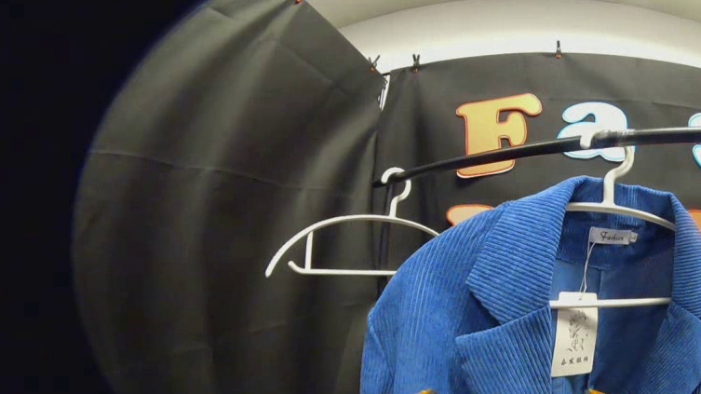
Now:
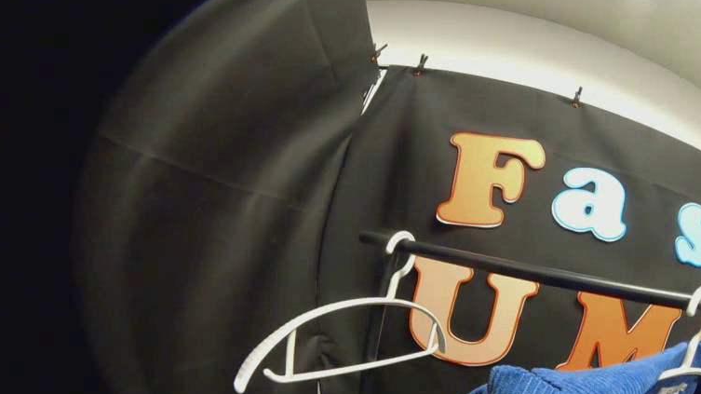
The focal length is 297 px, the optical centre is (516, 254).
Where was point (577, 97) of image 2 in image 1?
[558, 49]
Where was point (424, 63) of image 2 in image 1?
[419, 60]
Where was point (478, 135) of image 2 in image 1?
[479, 102]
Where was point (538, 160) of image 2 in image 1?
[535, 108]
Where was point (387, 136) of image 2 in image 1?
[405, 124]
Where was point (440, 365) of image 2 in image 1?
hidden
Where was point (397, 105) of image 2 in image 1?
[407, 99]
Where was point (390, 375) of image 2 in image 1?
hidden
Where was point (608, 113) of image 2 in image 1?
[591, 55]
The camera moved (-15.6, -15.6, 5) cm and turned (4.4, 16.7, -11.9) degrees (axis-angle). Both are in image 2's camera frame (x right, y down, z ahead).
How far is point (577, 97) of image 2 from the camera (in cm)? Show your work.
Same point in image 1: (558, 49)
Lens distortion: too large to triangulate
Depth ≈ 93.3 cm
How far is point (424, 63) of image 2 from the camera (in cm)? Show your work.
Same point in image 1: (419, 60)
Lens distortion: too large to triangulate
Depth ≈ 83.9 cm
